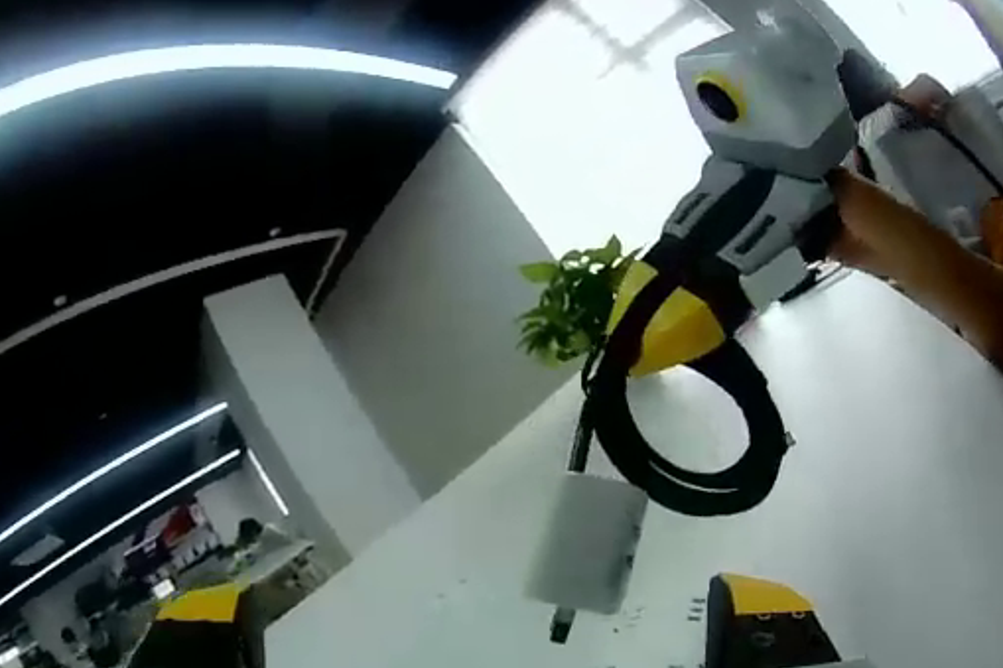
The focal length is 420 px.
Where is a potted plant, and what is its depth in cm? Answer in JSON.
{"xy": [562, 310], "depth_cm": 92.8}
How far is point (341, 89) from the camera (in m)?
1.846
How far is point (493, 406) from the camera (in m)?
3.065
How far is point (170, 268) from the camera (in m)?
2.058
